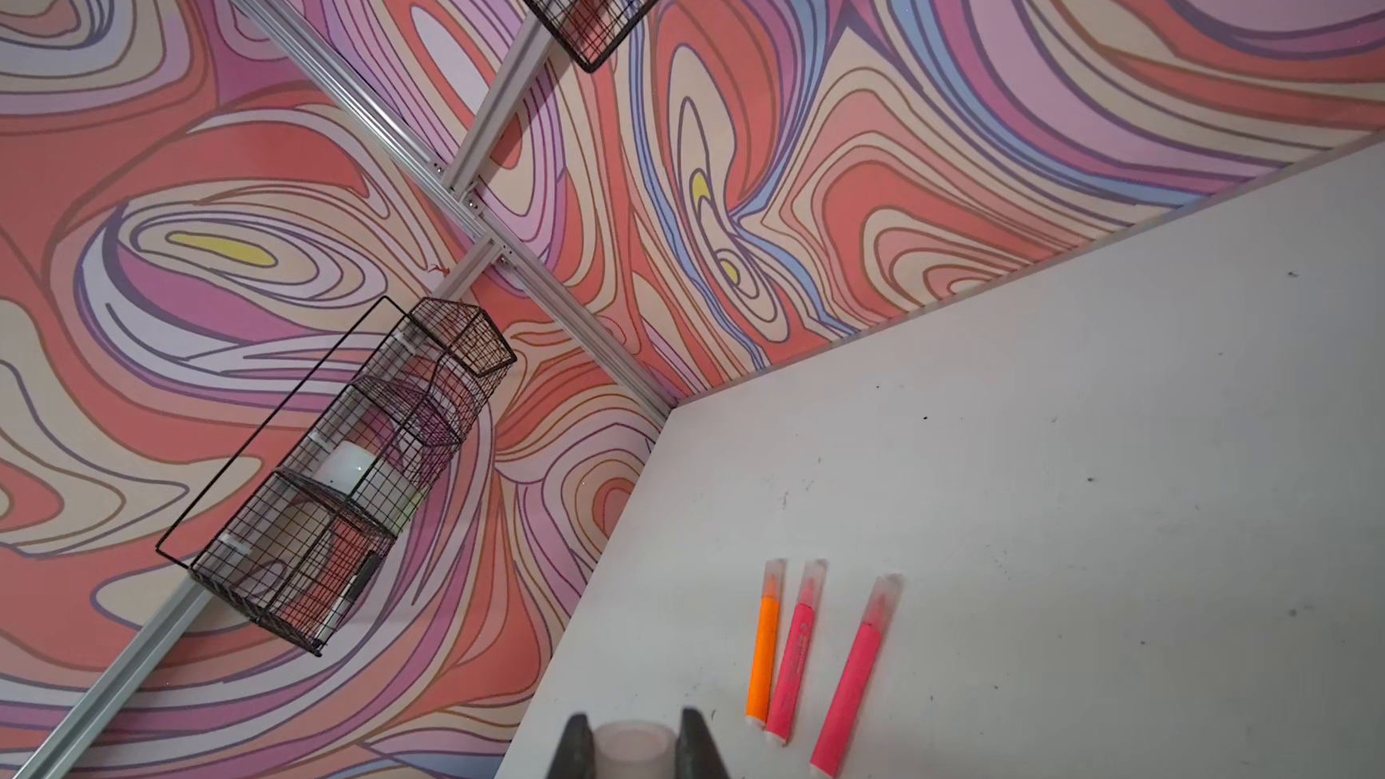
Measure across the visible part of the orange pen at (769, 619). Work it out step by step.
Real size ≈ 13.5 cm
Endpoints: (755, 725), (778, 559)
Apparent size = √((778 - 755)² + (725 - 559)²) = 168 px
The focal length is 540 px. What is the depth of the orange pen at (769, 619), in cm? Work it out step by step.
Distance = focal length · real size / apparent size = 540 · 13.5 / 168 = 43.4 cm
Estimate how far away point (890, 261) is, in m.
0.581
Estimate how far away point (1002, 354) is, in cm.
45.6
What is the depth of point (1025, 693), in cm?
29.9
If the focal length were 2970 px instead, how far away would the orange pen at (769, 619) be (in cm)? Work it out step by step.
Distance = focal length · real size / apparent size = 2970 · 13.5 / 168 = 238.7 cm
